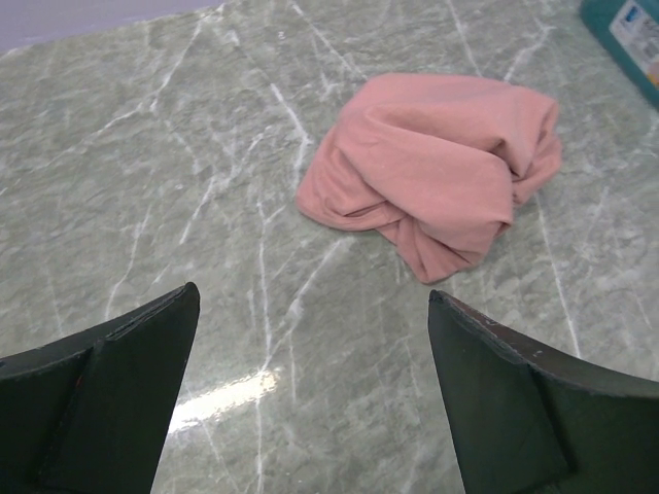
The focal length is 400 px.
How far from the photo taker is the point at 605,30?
520 millimetres

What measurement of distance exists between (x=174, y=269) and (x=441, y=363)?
0.309 metres

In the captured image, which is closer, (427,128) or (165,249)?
(427,128)

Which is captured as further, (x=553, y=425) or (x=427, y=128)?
(x=427, y=128)

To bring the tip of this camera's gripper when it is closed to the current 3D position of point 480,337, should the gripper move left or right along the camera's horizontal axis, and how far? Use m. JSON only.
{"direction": "right", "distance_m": 0.043}

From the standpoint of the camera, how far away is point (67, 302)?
363mm

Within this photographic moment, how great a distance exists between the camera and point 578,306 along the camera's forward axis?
0.381 meters

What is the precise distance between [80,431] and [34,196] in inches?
16.64

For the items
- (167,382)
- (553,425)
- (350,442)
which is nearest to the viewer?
(553,425)

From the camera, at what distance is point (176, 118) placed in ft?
1.498

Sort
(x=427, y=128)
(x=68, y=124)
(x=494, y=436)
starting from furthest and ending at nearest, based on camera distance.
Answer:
(x=68, y=124) > (x=427, y=128) > (x=494, y=436)

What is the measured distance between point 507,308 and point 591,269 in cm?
10.3

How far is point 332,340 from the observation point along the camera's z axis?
0.359 metres

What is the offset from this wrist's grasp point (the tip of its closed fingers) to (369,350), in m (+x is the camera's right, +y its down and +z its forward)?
(0.042, 0.071, 0.207)

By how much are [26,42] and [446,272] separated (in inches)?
22.48

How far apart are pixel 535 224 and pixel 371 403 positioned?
0.821 feet

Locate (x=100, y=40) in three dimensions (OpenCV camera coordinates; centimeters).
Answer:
(-28.9, -26.5, 50.5)

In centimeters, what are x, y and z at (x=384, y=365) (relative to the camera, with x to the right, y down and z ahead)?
(4.9, 10.1, 35.1)

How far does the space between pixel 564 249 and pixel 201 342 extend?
0.365m

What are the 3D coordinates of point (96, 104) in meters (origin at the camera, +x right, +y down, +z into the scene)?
(-0.268, -0.168, 0.461)

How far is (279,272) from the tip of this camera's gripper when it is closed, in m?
0.238

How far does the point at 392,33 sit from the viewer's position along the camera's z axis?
53.1 cm

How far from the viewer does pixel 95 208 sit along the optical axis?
40.4 centimetres

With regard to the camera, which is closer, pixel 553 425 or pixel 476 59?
pixel 553 425

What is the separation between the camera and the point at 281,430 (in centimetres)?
32.6

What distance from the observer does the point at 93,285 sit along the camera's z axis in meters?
0.371

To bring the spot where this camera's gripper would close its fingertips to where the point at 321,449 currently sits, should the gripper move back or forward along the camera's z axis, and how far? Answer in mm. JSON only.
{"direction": "forward", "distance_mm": 172}
